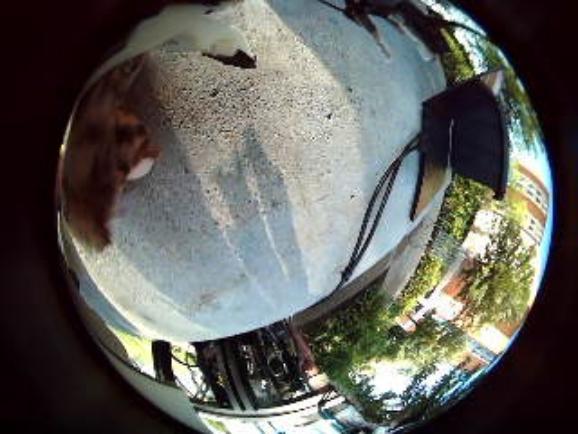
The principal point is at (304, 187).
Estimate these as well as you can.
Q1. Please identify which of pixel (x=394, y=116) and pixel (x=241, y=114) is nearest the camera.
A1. pixel (x=241, y=114)

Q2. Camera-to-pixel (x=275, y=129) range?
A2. 9 cm

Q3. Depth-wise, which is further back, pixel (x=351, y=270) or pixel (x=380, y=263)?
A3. pixel (x=380, y=263)

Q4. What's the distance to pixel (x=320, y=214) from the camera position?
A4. 13 cm

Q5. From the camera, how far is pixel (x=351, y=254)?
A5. 18 cm

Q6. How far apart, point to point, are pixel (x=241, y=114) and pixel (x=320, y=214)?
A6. 11 cm

